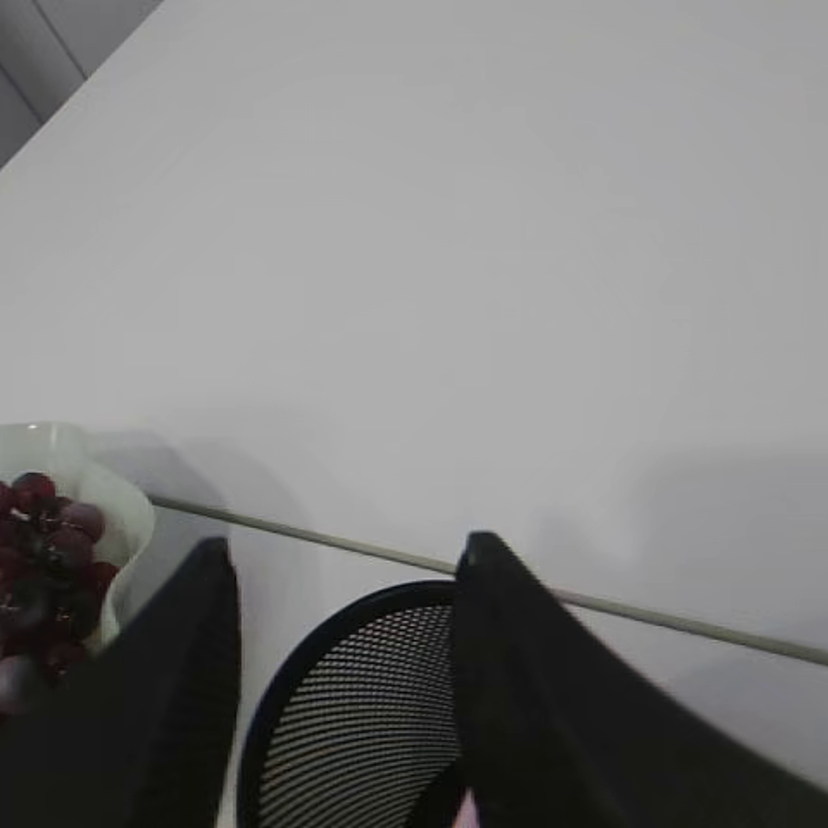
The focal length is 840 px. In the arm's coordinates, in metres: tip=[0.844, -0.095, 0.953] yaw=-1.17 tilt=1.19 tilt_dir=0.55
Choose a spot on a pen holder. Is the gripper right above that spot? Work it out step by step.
Pen holder: at (371, 727)
Going straight down, the gripper lands: below the image
Error right in the image ~ -0.033 m
Error up in the image ~ 0.020 m
Image right, in the arm's axes = (cos(yaw), sin(yaw)) = (cos(-1.17), sin(-1.17)) = (0.390, -0.921)
Image up, in the arm's axes = (-sin(yaw), cos(yaw)) = (0.921, 0.390)
Move = error right * image right + error up * image up = -0.033 * (0.390, -0.921) + 0.020 * (0.921, 0.390) = (0.006, 0.038) m
Goal = tip + move = (0.844, -0.095) + (0.006, 0.038) = (0.850, -0.057) m
Distance to move = sqrt(0.006**2 + 0.038**2) = 0.038 m
Lined up (within 0.02 m)? 0.038 >= 0.02, so no
